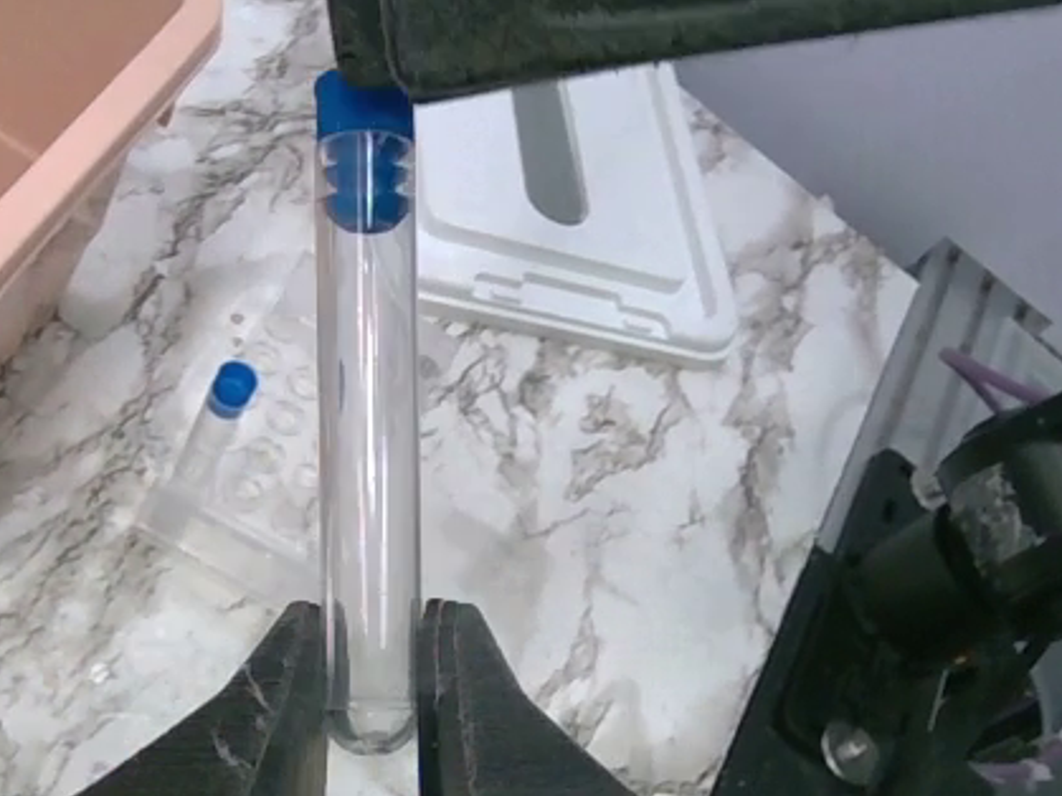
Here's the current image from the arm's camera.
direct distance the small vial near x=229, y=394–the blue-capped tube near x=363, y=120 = 21.7 centimeters
